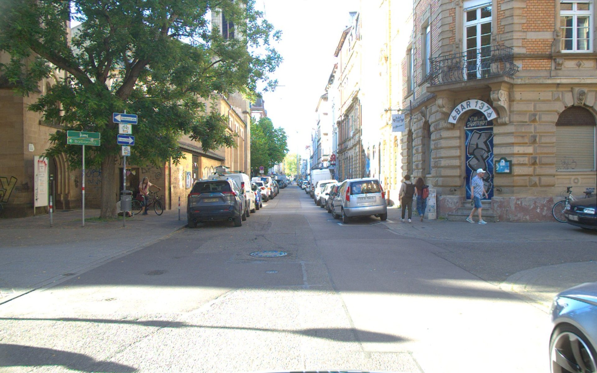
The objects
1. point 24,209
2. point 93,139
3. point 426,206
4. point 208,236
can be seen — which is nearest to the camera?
point 208,236

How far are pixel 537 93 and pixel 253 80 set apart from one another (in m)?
13.5

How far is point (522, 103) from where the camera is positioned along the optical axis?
55.3 ft

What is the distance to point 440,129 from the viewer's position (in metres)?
19.1

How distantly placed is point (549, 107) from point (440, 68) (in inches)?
161

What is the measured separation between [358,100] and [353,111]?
6.10 meters

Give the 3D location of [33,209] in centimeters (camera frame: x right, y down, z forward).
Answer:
(-1132, 102, 2105)

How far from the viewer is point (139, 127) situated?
17.5 meters

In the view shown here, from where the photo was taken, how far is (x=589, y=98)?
1695cm

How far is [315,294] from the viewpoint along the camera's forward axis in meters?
6.64

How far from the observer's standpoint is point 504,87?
657 inches

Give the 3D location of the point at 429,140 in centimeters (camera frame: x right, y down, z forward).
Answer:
(548, -180, 2175)

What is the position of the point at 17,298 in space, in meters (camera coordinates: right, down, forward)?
(-3.85, 1.47, 6.76)

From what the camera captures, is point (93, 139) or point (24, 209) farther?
point (24, 209)

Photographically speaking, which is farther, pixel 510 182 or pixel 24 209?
pixel 24 209

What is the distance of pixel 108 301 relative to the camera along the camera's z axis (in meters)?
6.45

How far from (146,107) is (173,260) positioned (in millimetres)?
9717

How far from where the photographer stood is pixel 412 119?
77.7ft

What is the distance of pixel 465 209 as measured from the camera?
18.0 meters

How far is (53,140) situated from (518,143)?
17237 millimetres

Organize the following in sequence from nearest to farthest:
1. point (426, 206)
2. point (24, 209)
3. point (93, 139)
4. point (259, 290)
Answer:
1. point (259, 290)
2. point (93, 139)
3. point (426, 206)
4. point (24, 209)

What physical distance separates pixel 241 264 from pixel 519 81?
12.1 metres
